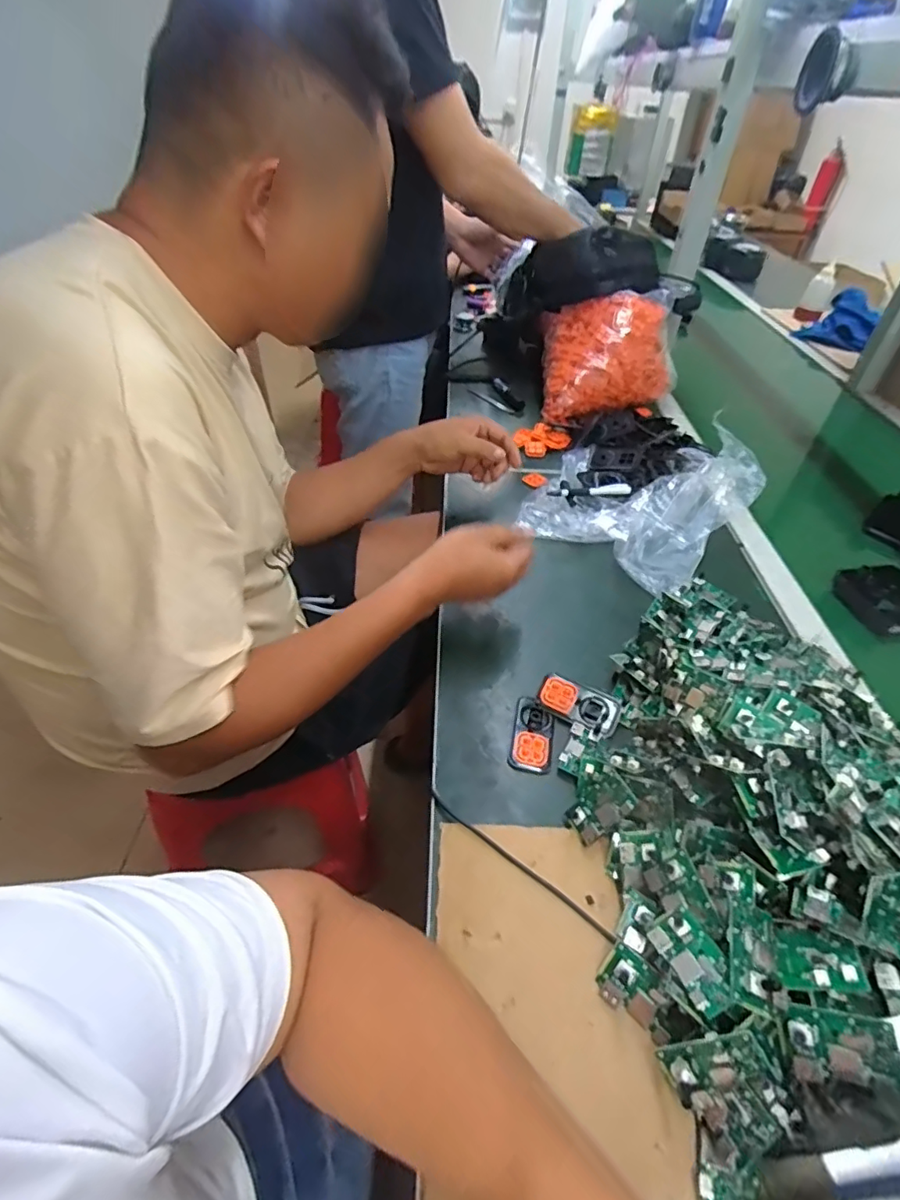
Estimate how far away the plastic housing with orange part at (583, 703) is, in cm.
50.8
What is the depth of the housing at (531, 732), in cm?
49.8
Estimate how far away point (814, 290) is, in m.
1.376
